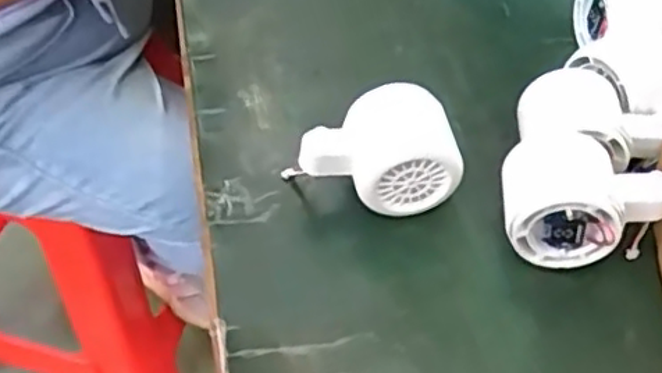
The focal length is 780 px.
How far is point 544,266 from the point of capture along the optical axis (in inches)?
16.25

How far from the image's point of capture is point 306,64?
0.510 meters

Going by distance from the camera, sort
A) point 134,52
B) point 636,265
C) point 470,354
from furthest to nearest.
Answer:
point 134,52
point 636,265
point 470,354

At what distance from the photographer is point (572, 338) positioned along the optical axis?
0.390 m

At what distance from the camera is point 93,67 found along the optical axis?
2.464ft

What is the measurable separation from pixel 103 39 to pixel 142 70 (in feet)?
0.163

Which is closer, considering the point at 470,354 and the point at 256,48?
the point at 470,354

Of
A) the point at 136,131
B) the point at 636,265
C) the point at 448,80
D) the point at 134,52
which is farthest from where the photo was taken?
the point at 134,52

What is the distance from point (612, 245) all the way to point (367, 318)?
13.0 centimetres

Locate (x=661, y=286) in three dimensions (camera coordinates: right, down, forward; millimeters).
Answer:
(176, 53, 407)

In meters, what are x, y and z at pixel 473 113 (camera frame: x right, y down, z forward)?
(0.093, -0.048, 0.501)

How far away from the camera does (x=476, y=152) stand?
1.598 ft

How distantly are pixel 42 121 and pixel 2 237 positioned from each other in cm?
59.2

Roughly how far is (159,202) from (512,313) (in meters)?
0.398

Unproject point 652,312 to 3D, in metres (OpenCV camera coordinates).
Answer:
(0.167, 0.065, 0.399)

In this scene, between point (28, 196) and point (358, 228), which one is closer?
point (358, 228)

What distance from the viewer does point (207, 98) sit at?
0.502 m

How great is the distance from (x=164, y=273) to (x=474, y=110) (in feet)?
2.080

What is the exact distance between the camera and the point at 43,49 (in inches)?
28.03

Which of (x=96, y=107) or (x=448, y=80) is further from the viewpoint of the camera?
(x=96, y=107)

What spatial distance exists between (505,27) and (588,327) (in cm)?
24.7

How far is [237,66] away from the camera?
1.713 feet

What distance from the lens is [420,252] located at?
16.44 inches
